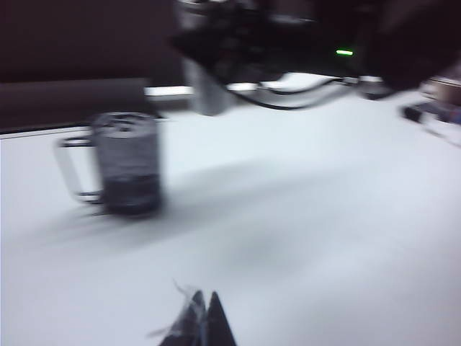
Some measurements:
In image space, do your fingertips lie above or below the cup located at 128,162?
In the photo, the fingertips are below the cup located at 128,162.
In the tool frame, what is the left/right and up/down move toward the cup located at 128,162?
Move 0.104 meters to the left and 0.074 meters down.
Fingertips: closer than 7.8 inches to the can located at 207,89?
no
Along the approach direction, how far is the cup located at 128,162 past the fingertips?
I'd say 0.235 meters.
